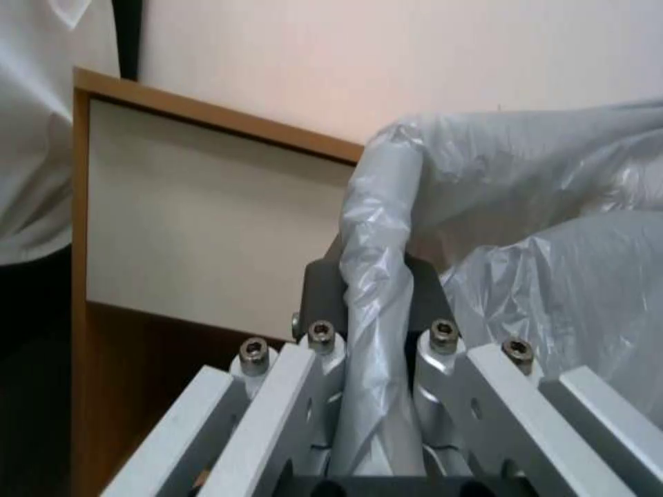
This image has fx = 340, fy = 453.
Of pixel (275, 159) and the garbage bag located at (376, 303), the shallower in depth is the garbage bag located at (376, 303).
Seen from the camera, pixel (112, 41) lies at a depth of 50 cm.
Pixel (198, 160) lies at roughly 31 cm from the camera.
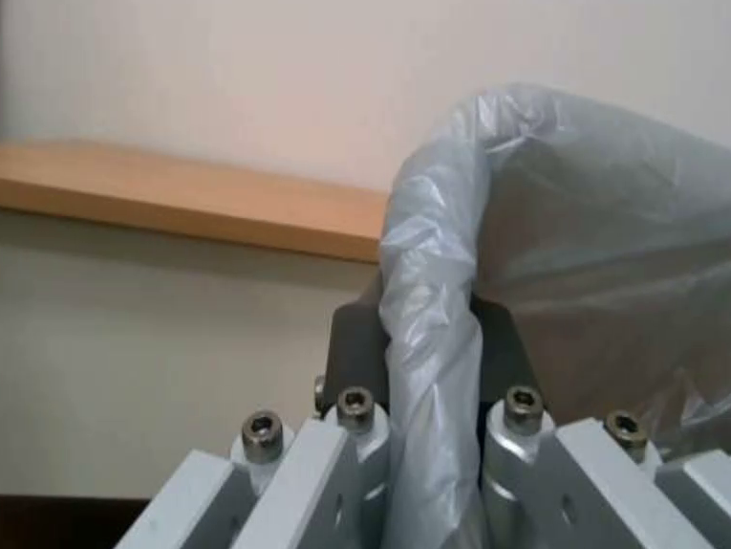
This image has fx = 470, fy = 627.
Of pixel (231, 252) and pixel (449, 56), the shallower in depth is pixel (231, 252).
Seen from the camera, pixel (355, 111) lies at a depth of 63 cm.
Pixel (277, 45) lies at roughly 60 cm from the camera.
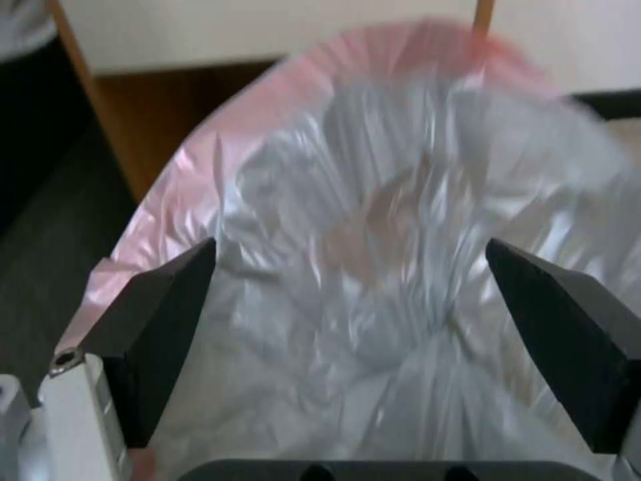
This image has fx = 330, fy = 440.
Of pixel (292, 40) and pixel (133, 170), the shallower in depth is pixel (292, 40).
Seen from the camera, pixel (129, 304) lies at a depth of 9 cm.
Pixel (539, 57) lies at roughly 62 cm from the camera.
